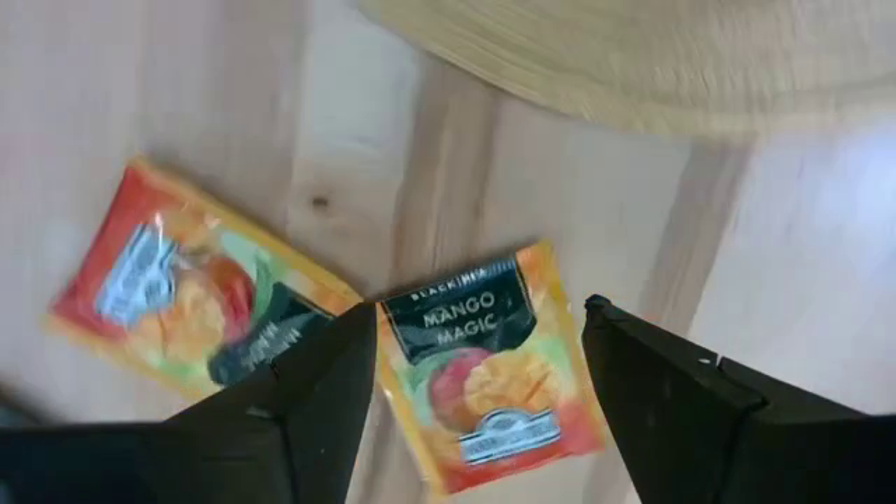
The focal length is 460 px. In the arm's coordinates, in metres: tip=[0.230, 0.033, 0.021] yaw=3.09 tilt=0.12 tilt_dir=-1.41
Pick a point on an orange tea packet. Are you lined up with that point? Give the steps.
Orange tea packet: pixel (487, 367)
Where the gripper would land: (482, 283)
Offset right in the picture ≈ 0.002 m
Offset up in the picture ≈ -0.029 m
Picture right, in the arm's axes = (cos(yaw), sin(yaw)) = (cos(3.09), sin(3.09)) = (-0.999, 0.052)
Picture up, in the arm's axes = (-sin(yaw), cos(yaw)) = (-0.052, -0.999)
Move = offset right * picture right + offset up * picture up = 0.002 * (-0.999, 0.052) + (-0.029) * (-0.052, -0.999) = (0.000, 0.029) m
Goal = tip + move = (0.230, 0.033) + (0.000, 0.029) = (0.230, 0.062) m
Distance to move = sqrt(0.000^2 + 0.029^2) = 0.029 m
Lined up (within 0.02 m)? 0.029 >= 0.02, so no
